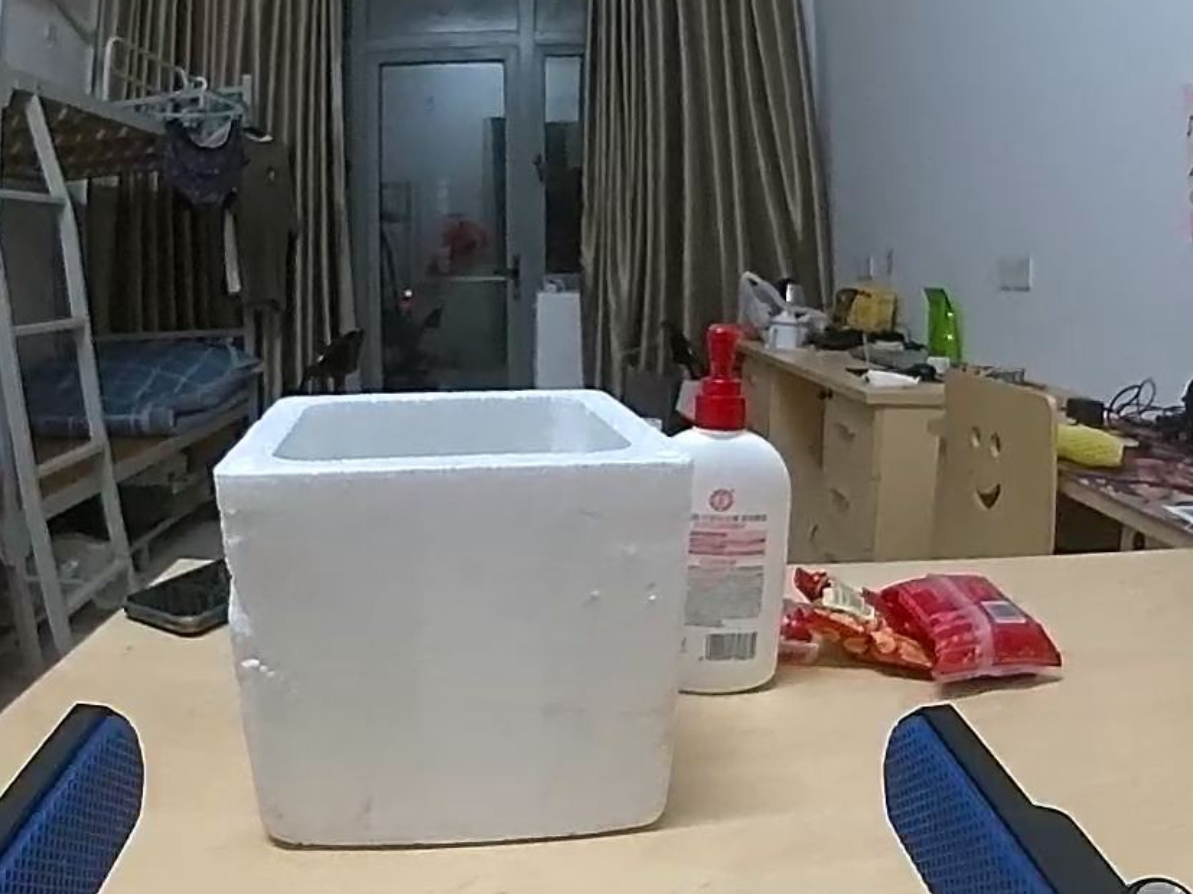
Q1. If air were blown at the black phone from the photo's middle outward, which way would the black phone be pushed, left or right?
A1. left

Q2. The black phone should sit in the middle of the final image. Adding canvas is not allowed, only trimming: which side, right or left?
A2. right

